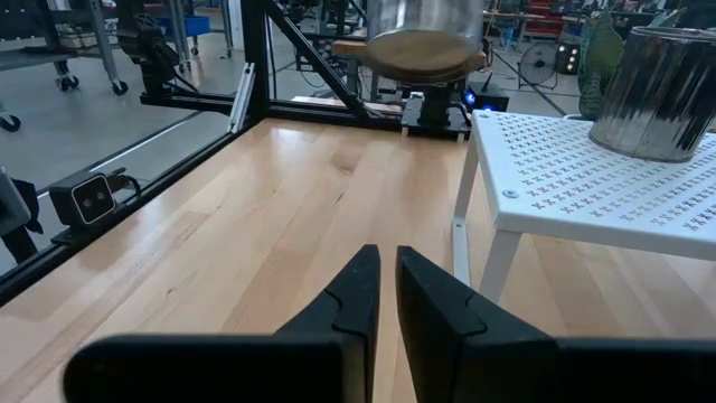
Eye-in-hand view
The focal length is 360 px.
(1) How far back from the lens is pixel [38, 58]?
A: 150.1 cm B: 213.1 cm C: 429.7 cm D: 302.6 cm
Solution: D
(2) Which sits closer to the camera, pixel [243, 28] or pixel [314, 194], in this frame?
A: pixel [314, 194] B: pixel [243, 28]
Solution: A
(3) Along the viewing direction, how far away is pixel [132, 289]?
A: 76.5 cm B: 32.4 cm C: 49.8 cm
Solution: B
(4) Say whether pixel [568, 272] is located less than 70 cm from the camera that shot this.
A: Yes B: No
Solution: A
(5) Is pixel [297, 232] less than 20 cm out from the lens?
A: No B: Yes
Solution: A
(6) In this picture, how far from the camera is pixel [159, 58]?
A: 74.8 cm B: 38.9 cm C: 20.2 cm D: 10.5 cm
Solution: A
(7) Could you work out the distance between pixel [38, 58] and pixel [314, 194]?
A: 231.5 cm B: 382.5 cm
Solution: B
